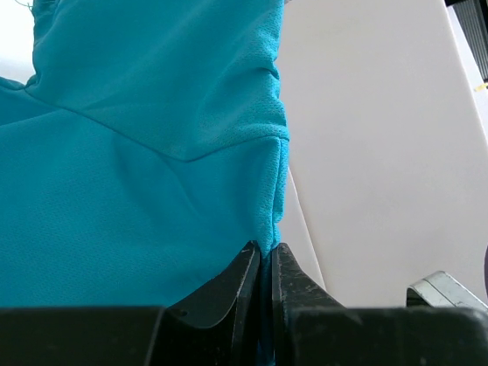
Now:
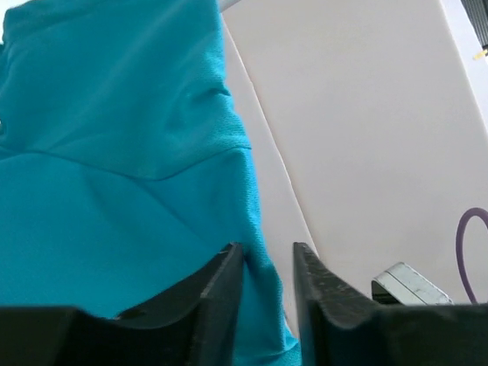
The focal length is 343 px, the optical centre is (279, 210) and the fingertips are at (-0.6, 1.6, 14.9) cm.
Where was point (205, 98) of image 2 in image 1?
[251, 77]
